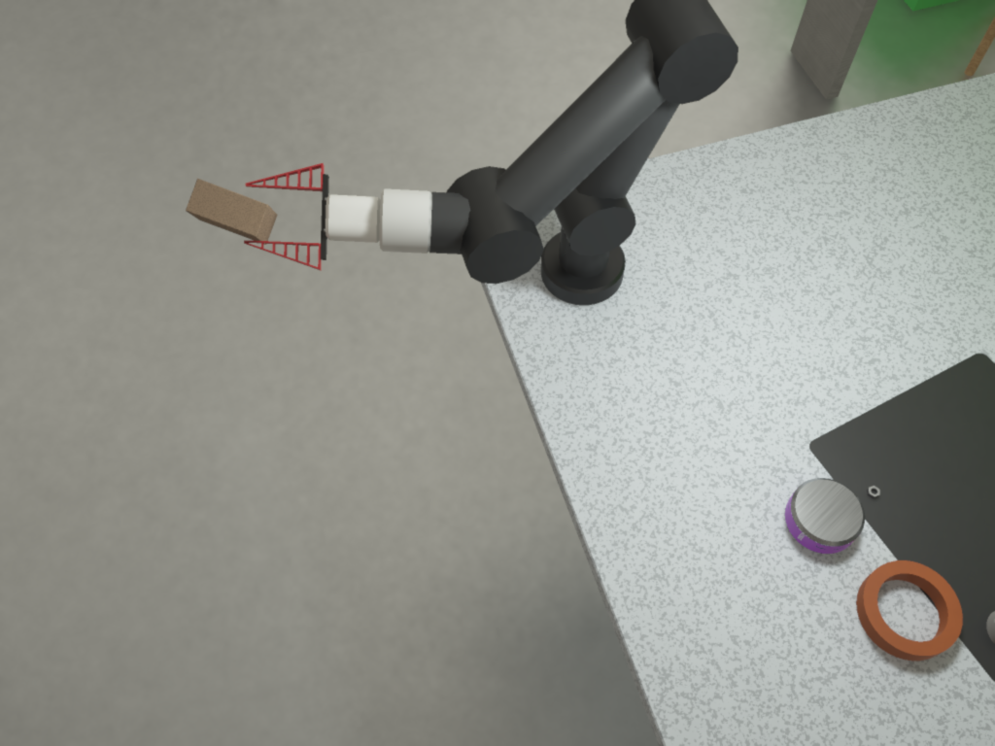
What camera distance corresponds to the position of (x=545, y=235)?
128.3 cm

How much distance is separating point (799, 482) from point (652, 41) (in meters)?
0.549

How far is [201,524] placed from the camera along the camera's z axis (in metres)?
1.941

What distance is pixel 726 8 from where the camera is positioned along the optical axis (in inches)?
111.25

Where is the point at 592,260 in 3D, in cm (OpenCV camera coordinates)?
(12.6, -14.9, 116.9)

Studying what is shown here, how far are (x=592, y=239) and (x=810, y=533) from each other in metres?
0.438

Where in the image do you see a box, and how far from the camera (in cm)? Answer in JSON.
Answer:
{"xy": [231, 211], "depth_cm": 92.9}

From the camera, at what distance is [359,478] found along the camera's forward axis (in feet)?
6.542

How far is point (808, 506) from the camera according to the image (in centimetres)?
102.5

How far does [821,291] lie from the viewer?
1225 millimetres

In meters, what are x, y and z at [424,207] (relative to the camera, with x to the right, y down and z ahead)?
(-0.079, -0.179, 0.949)

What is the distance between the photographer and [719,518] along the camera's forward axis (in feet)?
3.464

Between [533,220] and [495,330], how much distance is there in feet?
4.045

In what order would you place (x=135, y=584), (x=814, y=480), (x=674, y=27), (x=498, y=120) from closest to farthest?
(x=674, y=27), (x=814, y=480), (x=135, y=584), (x=498, y=120)

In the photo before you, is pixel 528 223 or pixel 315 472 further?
pixel 315 472

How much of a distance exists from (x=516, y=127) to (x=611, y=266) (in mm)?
1470

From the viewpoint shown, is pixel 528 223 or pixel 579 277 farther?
pixel 579 277

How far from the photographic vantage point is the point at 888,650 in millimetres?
966

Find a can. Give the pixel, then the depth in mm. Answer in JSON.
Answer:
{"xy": [824, 516], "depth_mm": 1018}
